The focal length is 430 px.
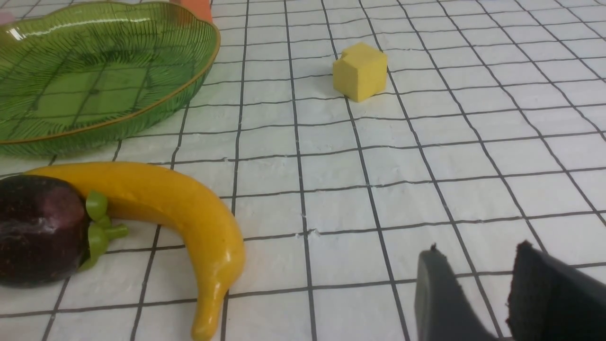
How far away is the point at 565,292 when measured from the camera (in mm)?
89

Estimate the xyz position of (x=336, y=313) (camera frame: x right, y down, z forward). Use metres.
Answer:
(0.013, 0.074, 0.236)

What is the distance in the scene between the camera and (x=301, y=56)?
0.46 m

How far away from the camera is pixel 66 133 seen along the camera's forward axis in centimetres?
30.6

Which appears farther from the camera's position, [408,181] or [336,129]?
[336,129]

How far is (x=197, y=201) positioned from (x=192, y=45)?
25.0 centimetres

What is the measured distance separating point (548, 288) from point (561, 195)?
0.23 m

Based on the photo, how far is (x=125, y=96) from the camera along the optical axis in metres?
0.41

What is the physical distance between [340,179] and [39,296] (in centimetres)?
20.3

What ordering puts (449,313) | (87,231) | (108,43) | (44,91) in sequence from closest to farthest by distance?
1. (449,313)
2. (87,231)
3. (44,91)
4. (108,43)

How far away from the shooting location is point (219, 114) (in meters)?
0.38

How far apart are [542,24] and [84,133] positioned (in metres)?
0.48

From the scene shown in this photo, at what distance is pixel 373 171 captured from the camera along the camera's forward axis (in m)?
0.32

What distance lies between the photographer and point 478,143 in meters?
0.34

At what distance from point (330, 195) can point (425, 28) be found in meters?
0.29

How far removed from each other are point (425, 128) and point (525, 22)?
0.792 feet

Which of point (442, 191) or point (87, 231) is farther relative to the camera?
point (442, 191)

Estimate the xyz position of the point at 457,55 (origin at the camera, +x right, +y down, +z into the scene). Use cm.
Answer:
(15.0, -12.6, 44.4)

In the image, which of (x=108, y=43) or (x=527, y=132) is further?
(x=108, y=43)

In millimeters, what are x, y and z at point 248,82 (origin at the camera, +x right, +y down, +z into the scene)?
(-62, -94, 423)

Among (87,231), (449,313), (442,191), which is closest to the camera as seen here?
(449,313)

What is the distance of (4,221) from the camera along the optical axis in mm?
222

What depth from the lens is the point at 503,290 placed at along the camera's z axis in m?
0.24
